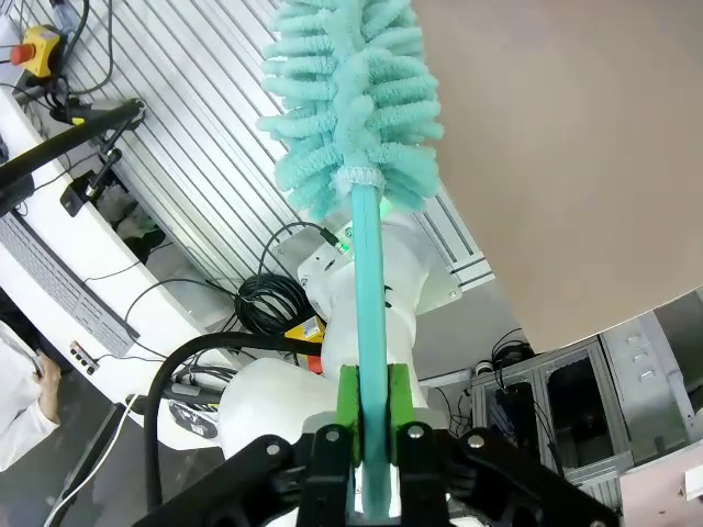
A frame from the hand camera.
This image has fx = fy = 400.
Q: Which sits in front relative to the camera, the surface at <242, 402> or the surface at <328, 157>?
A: The surface at <328, 157>.
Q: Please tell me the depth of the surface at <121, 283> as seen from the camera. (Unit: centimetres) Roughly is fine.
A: 65 cm.
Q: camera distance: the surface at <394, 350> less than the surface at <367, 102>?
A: No.
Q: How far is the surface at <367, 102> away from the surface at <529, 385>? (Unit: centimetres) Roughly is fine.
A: 158 cm.
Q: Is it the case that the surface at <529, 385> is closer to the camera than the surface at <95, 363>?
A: No.
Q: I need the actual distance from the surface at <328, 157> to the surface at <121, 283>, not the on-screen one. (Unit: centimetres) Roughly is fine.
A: 66 cm.
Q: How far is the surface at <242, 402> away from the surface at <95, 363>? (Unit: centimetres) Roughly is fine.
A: 79 cm.
